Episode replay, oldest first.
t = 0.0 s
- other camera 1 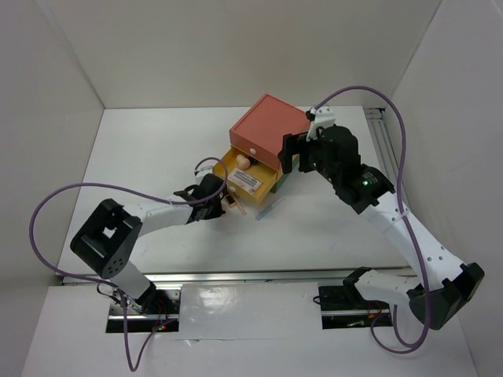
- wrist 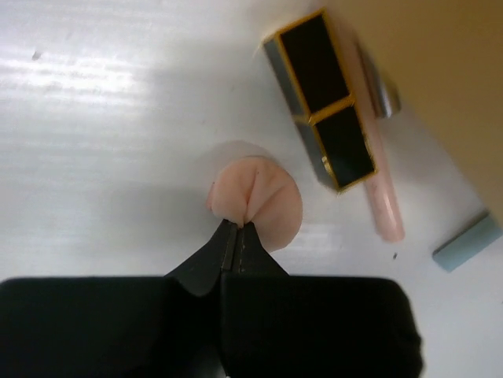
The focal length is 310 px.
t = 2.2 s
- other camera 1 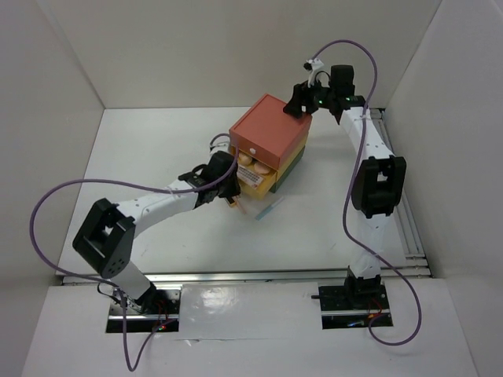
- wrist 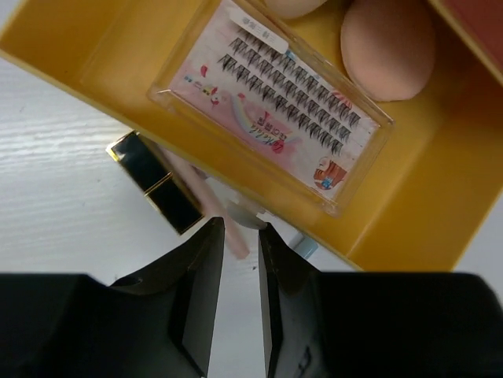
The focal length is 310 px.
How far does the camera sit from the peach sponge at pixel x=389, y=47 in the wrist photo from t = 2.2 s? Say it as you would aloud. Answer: sixteen centimetres
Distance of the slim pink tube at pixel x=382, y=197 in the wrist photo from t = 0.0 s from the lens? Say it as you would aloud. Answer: sixteen centimetres
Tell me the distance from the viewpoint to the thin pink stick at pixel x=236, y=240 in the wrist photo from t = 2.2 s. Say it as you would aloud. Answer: twenty-four centimetres
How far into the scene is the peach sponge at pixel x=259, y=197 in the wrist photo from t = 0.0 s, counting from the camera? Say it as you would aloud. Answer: fourteen centimetres
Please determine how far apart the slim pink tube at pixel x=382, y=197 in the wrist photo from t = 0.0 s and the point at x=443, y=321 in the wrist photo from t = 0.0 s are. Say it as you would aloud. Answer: twelve centimetres
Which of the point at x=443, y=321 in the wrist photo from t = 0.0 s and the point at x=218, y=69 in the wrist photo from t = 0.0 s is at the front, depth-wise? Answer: the point at x=218, y=69 in the wrist photo from t = 0.0 s
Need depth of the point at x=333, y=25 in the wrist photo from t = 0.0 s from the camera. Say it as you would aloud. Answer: twelve centimetres
